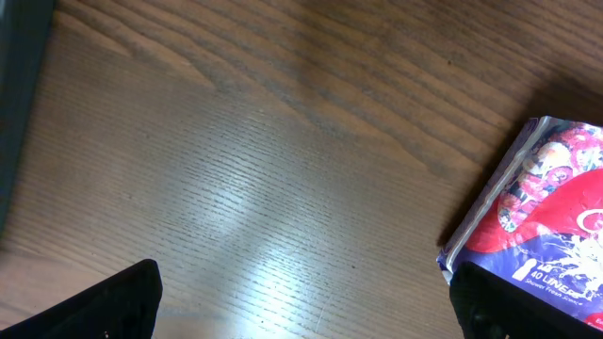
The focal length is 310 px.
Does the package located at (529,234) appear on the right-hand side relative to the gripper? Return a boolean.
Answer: true
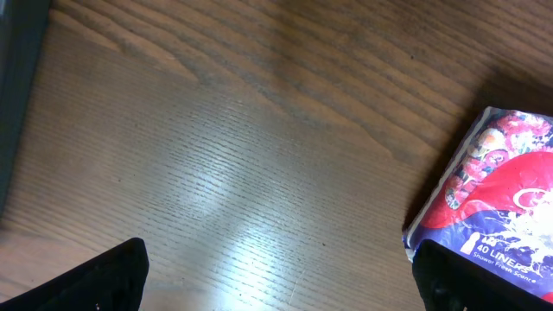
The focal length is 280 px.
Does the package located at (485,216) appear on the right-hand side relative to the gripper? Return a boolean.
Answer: true
